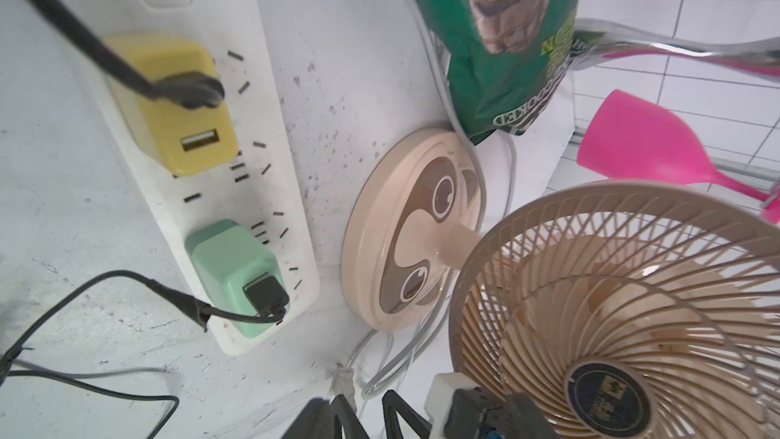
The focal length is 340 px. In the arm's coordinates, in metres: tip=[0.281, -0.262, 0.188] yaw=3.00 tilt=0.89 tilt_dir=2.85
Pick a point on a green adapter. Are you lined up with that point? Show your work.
Green adapter: at (234, 276)
Going straight down, the gripper lands at: (168, 208)
Error right in the image ≈ 0.004 m
Error up in the image ≈ -0.018 m
Image right, in the arm's axes = (cos(yaw), sin(yaw)) = (cos(3.00), sin(3.00)) = (-0.990, 0.141)
Image up, in the arm's axes = (-sin(yaw), cos(yaw)) = (-0.141, -0.990)
Move = error right × image right + error up × image up = 0.004 × (-0.990, 0.141) + (-0.018) × (-0.141, -0.990) = (-0.001, 0.018) m
New position = tip + move = (0.281, -0.262) + (-0.001, 0.018) = (0.280, -0.244) m
Distance to move = √((-0.001)² + 0.018²) = 0.018 m
Lined up (within 0.02 m)? 0.018 < 0.02, so yes
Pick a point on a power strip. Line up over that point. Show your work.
Power strip: at (216, 10)
Going straight down, the gripper lands at: (168, 208)
Error right in the image ≈ 0.052 m
Error up in the image ≈ 0.082 m
Image right, in the arm's axes = (cos(yaw), sin(yaw)) = (cos(3.00), sin(3.00)) = (-0.990, 0.141)
Image up, in the arm's axes = (-sin(yaw), cos(yaw)) = (-0.141, -0.990)
Move = error right × image right + error up × image up = 0.052 × (-0.990, 0.141) + 0.082 × (-0.141, -0.990) = (-0.063, -0.074) m
New position = tip + move = (0.281, -0.262) + (-0.063, -0.074) = (0.218, -0.336) m
Distance to move = √((-0.063)² + (-0.074)²) = 0.097 m
Lined up already (within 0.02 m)? 0.097 ≥ 0.02, so no
